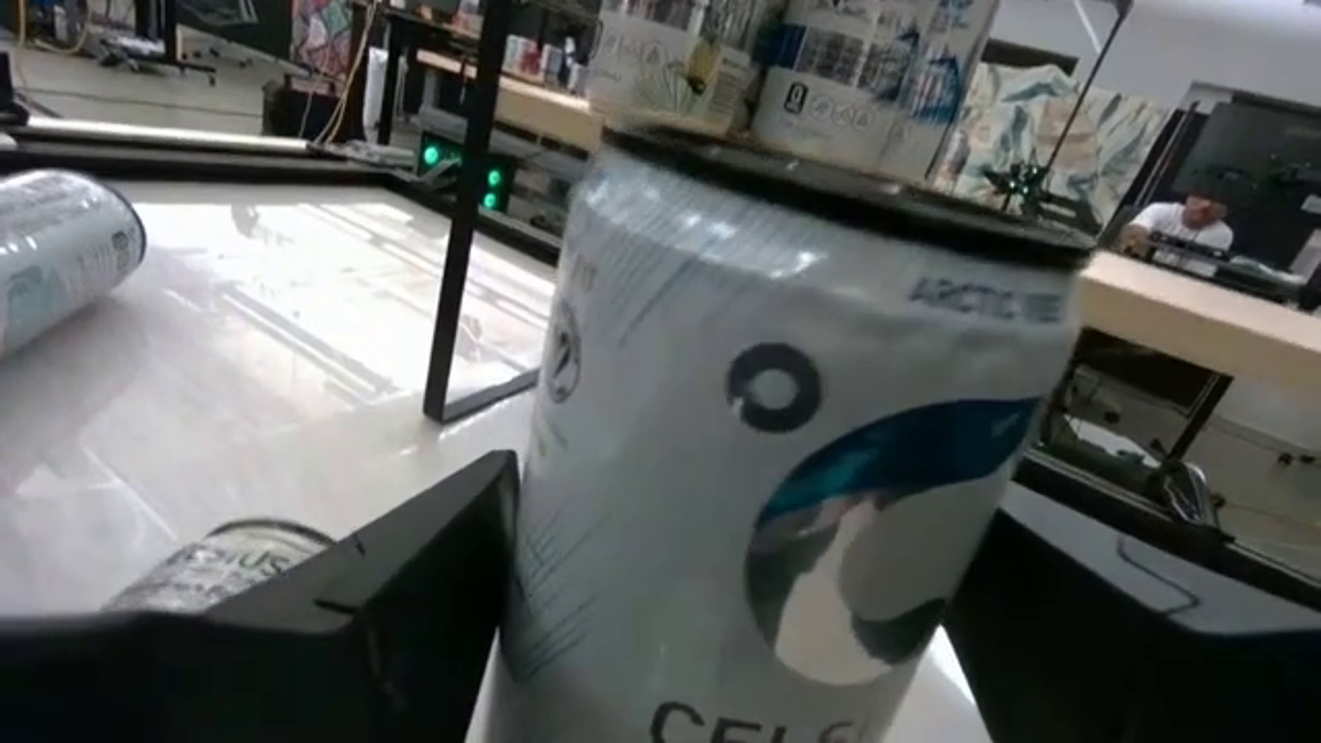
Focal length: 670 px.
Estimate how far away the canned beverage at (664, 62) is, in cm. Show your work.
Physical size ≈ 5.7 cm
Endpoints: (592, 58), (752, 67)
Size in pixels = √((752 − 592)² + (67 − 58)²) = 160 px
Depth = focal length × physical size / size in pixels = 670 × 5.7 / 160 = 23.9 cm
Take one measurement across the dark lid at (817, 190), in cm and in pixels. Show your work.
Physical size ≈ 5.0 cm
Endpoints: (602, 136), (1089, 258)
Size in pixels = √((1089 − 602)² + (258 − 136)²) = 502 px
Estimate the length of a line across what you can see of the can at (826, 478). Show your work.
Physical size ≈ 5.3 cm
Endpoints: (533, 426), (996, 509)
Size in pixels = √((996 − 533)² + (509 − 426)²) = 470 px
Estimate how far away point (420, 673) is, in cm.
6.8
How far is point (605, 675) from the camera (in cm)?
7.7
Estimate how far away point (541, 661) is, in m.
0.081
